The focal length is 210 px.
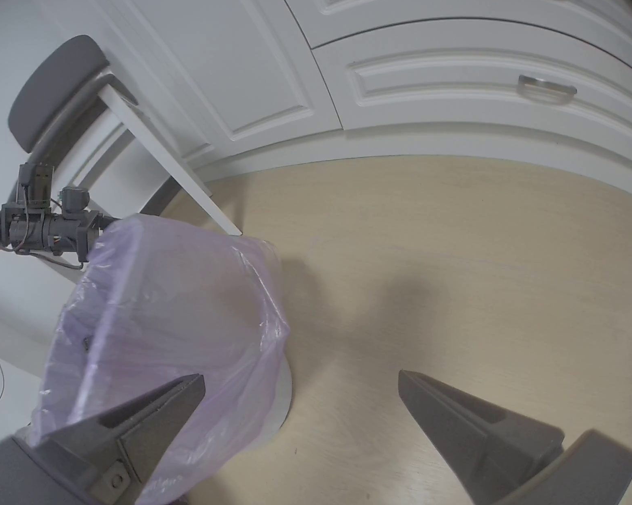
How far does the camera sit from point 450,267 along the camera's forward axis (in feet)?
0.868

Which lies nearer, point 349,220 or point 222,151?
point 349,220

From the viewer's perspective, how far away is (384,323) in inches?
10.05

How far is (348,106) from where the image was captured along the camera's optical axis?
38.6 centimetres

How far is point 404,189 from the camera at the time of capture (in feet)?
1.259

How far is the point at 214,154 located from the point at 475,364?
2.845ft

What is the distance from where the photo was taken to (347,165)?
0.502m

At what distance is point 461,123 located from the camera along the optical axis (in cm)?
32.1

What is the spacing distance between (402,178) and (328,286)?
0.267 m

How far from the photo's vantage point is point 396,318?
0.253 metres

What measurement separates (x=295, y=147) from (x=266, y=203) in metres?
0.172

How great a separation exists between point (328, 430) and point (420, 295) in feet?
0.665

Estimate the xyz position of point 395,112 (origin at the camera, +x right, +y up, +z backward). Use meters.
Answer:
(0.158, 0.271, -0.360)

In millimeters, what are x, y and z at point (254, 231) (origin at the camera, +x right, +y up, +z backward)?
(-143, 52, -483)

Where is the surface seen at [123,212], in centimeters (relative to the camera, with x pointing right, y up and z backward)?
(-93.6, 21.9, -78.3)

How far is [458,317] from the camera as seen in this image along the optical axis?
22.2 centimetres

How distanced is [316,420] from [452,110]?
528 mm

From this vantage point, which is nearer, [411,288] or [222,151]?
[411,288]

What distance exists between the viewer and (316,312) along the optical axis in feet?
0.990

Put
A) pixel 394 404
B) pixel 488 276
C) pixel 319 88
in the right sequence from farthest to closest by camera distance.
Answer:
pixel 319 88 > pixel 488 276 > pixel 394 404

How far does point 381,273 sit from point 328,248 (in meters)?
0.104

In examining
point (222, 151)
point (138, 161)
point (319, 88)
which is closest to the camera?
point (319, 88)

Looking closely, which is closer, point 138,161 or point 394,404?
point 394,404
